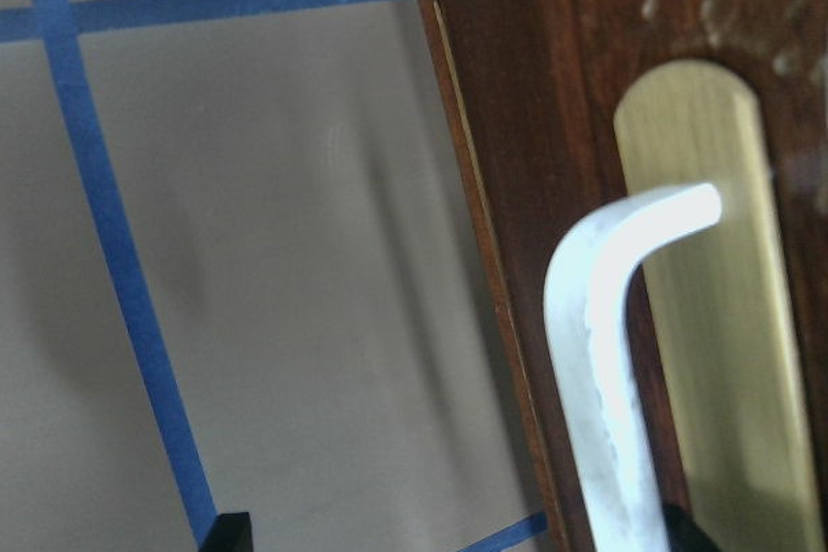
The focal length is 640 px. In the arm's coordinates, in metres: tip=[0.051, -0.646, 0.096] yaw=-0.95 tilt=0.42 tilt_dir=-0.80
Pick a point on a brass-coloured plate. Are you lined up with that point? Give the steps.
Brass-coloured plate: at (688, 120)
Going straight down, the gripper lands at: (324, 431)
Error right in the image ≈ 0.045 m
Error up in the image ≈ 0.096 m
Image right, in the arm's axes = (cos(yaw), sin(yaw)) = (cos(-0.95), sin(-0.95)) = (0.582, -0.813)
Image up, in the arm's axes = (-sin(yaw), cos(yaw)) = (0.813, 0.582)
Move = error right × image right + error up × image up = 0.045 × (0.582, -0.813) + 0.096 × (0.813, 0.582) = (0.104, 0.019) m
New position = tip + move = (0.051, -0.646) + (0.104, 0.019) = (0.155, -0.627) m
Length of the move = √(0.104² + 0.019²) = 0.106 m
Lined up (within 0.02 m)? 0.106 ≥ 0.02, so no
